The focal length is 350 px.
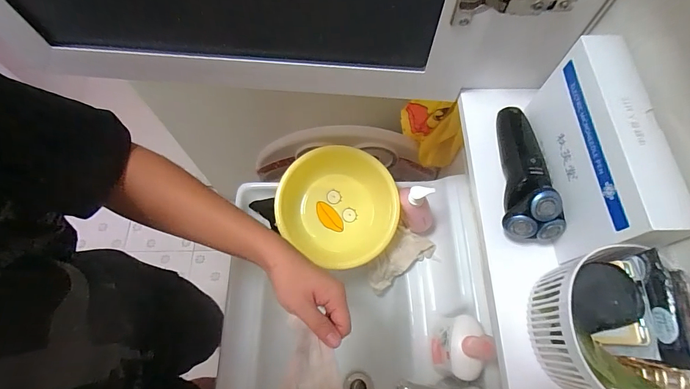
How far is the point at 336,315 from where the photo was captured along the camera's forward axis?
0.402 metres

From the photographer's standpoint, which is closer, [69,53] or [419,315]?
[69,53]

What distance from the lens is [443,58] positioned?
39.5 cm

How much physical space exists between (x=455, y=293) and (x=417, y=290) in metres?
0.076

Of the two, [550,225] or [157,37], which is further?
[157,37]

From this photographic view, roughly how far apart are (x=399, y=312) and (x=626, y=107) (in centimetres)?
56.0

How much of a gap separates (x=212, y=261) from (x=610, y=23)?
1416 mm

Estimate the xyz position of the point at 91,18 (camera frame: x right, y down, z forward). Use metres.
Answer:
(-0.277, -0.192, 0.389)

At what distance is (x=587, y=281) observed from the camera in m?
0.287

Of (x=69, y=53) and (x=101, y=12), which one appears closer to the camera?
(x=101, y=12)

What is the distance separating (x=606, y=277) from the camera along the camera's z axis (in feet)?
0.906

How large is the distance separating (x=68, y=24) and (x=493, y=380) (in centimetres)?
75.6

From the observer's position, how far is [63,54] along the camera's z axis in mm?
428

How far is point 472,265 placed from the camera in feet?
2.207

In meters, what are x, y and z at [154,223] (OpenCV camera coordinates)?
(-0.231, 0.036, 0.433)

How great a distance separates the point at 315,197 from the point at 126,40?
413 mm

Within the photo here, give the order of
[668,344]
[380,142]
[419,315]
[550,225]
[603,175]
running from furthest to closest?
[380,142], [419,315], [550,225], [603,175], [668,344]

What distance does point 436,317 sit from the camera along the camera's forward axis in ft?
2.186

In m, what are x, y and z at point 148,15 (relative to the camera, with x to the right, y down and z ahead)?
(-0.213, -0.194, 0.386)

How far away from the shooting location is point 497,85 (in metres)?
0.434

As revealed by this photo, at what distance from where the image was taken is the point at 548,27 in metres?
0.358

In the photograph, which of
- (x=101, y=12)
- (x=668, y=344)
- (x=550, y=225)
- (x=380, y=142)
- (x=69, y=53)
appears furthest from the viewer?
(x=380, y=142)

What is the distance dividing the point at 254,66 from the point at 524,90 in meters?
0.337
